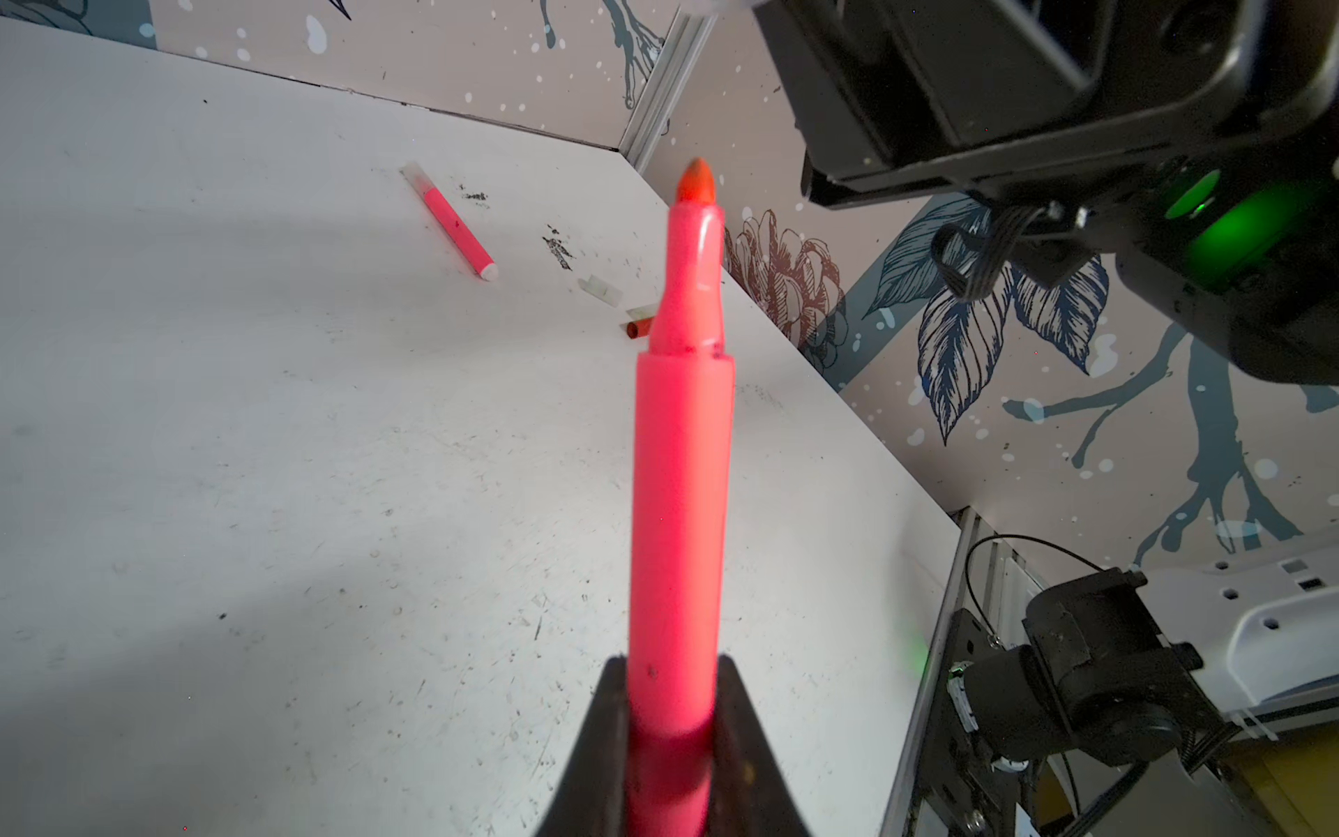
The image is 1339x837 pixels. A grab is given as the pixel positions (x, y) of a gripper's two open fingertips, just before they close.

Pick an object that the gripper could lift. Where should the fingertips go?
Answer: [[420, 225], [472, 227]]

